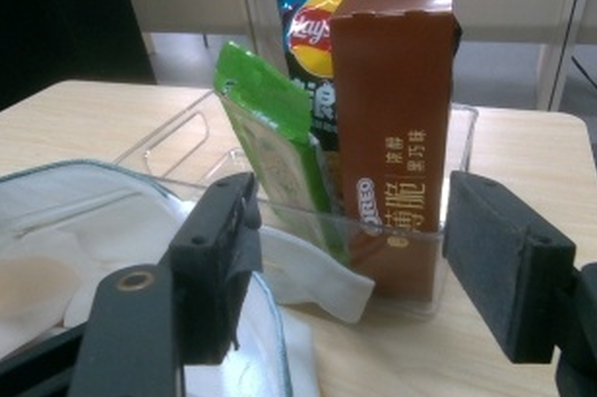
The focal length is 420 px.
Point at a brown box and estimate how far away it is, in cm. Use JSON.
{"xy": [394, 26], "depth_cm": 17.4}
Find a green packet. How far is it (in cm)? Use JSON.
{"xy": [266, 105], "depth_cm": 24.2}
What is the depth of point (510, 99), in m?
1.783
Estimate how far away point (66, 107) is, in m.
0.632
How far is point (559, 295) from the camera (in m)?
0.070
